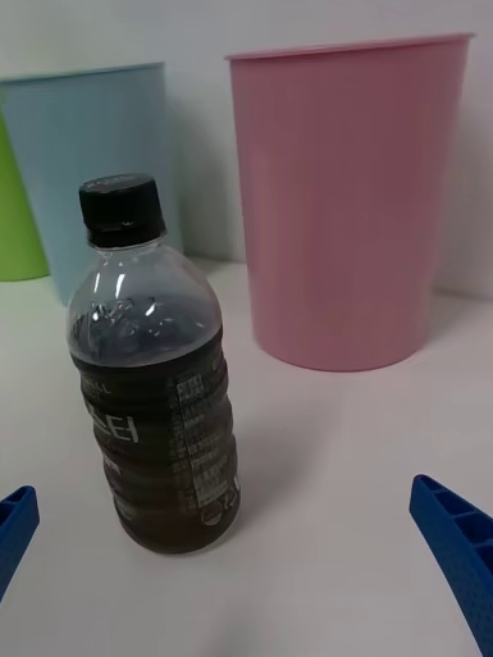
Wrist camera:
Operator: Point to the bottle.
Robot: (155, 375)
Operator: How much distance lies between the surface at (128, 360) and the surface at (382, 194), point to point in inches? Just the number.
Robot: 8.6
Operator: Depth to the surface at (144, 156), please. Report lengths in inches. Just the number.
Robot: 18.8
